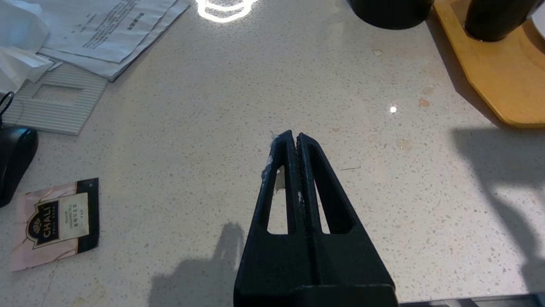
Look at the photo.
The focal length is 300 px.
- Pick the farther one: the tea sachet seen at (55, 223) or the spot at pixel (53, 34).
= spot at pixel (53, 34)
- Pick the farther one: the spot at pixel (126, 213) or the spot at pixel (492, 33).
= spot at pixel (492, 33)
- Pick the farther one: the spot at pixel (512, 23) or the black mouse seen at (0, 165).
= spot at pixel (512, 23)
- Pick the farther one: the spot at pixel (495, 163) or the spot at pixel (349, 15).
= spot at pixel (349, 15)
